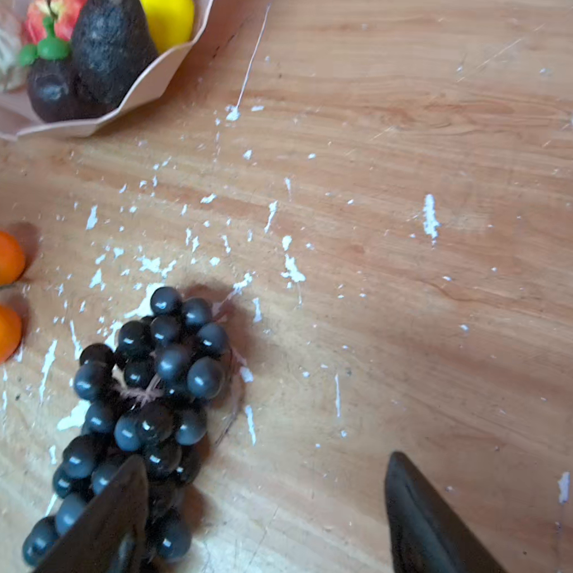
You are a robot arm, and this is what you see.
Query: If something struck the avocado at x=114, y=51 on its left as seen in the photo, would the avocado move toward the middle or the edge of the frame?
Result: the middle
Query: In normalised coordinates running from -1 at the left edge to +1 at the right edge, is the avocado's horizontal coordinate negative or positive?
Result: negative
